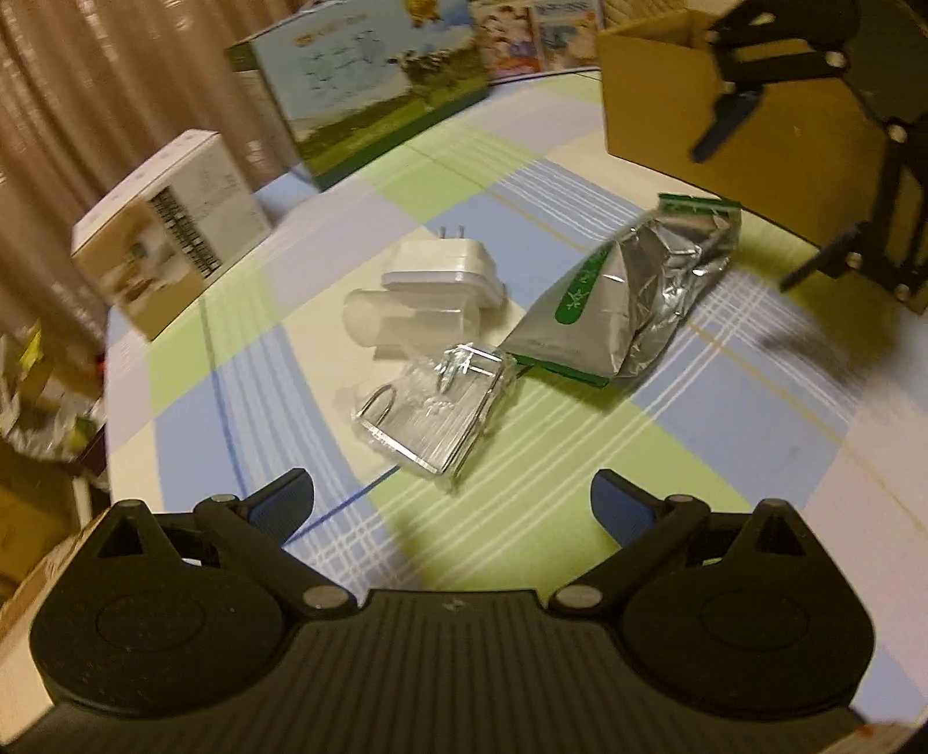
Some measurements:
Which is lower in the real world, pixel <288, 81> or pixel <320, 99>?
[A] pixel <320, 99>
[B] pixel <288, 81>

[A]

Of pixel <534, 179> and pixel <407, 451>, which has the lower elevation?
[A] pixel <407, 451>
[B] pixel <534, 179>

[B]

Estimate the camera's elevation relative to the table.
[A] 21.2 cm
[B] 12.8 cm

[A]

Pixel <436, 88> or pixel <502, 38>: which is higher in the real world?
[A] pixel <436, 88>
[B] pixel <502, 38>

[B]

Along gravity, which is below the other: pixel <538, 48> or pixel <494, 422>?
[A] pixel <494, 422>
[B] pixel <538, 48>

[A]

